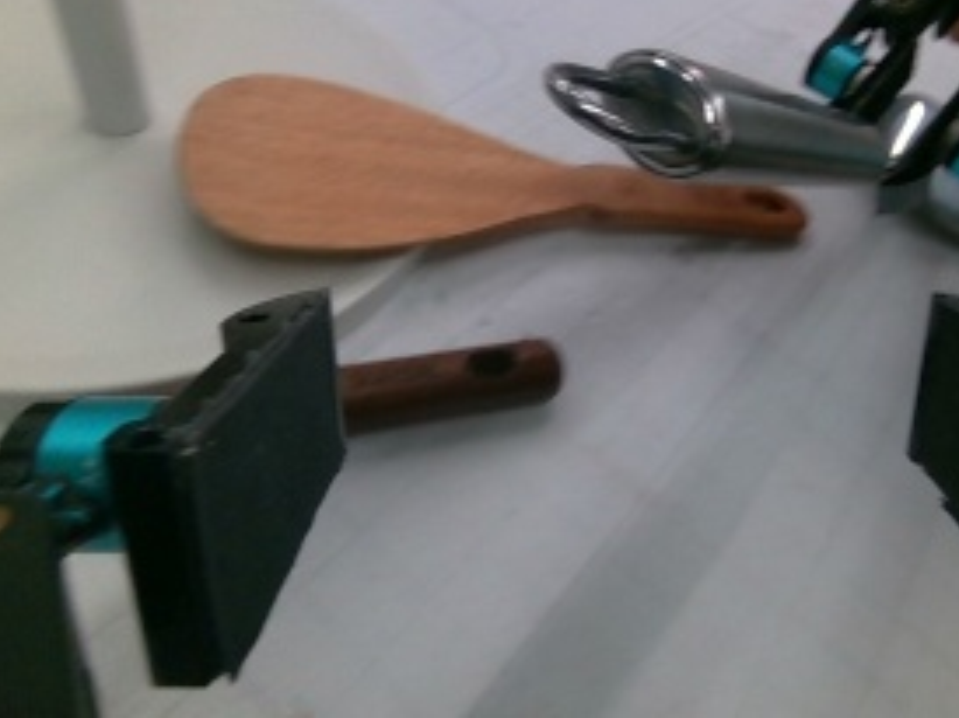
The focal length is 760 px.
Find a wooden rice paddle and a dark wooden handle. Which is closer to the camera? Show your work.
Wooden rice paddle: at (372, 166), depth: about 24.0 cm
Dark wooden handle: at (449, 380), depth: about 20.1 cm
Depths: 20.1 < 24.0
Answer: dark wooden handle
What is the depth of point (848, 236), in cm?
30.8
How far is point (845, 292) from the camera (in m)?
0.285
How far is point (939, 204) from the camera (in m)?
0.324
